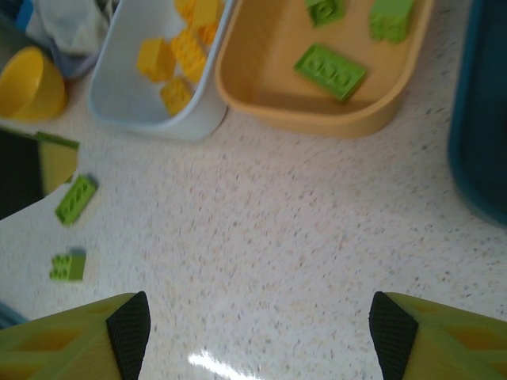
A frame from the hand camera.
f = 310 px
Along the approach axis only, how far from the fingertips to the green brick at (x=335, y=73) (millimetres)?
Close to 239mm.

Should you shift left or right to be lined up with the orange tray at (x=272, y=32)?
The orange tray at (x=272, y=32)? right.

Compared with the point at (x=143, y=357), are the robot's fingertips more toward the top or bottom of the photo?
The robot's fingertips are nearer the top of the photo than the point at (x=143, y=357).

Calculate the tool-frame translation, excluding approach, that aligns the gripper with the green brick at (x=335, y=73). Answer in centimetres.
Move the gripper 7.2cm to the right and 4.5cm up.

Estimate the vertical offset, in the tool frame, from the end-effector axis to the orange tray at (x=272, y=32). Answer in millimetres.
In the gripper frame, the vertical correction needed to align with the orange tray at (x=272, y=32) is 81mm up.

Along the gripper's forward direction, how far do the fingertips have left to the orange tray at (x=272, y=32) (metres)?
0.304m in the pointing direction.

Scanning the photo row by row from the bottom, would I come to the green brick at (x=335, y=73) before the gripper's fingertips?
No.

